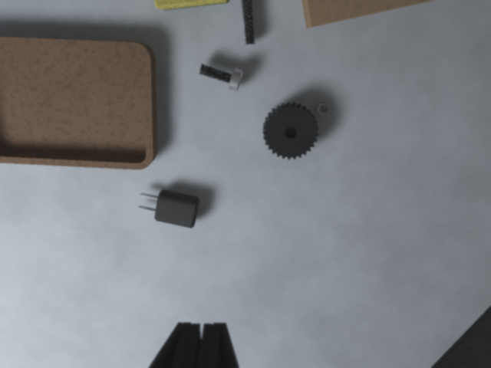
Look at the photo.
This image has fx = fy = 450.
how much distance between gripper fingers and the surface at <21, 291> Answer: Around 41.8 cm.
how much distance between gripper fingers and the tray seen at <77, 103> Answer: Around 33.5 cm.
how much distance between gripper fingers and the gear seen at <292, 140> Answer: Around 28.8 cm.
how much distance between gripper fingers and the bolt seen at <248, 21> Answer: Around 30.4 cm.
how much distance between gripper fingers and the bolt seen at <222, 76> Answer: Around 29.3 cm.
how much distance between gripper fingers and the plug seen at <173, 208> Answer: Around 30.2 cm.
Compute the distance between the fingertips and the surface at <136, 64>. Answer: Around 31.8 cm.
